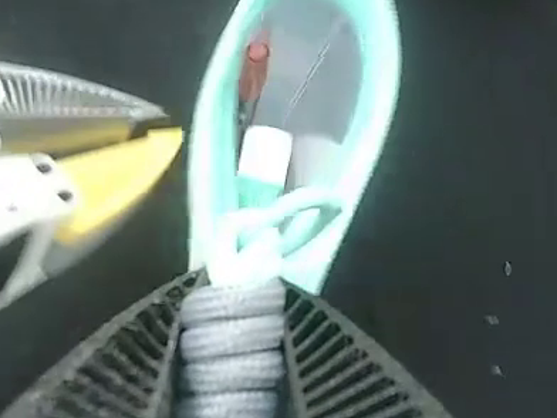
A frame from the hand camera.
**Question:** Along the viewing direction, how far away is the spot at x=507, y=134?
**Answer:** 43 cm.

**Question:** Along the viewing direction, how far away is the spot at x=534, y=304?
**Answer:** 40 cm.

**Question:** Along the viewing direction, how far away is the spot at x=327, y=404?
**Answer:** 9 cm.

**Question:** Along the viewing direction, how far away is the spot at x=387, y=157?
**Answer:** 41 cm.

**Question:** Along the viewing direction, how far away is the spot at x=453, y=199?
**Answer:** 41 cm.

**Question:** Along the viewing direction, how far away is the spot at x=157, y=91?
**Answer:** 38 cm.

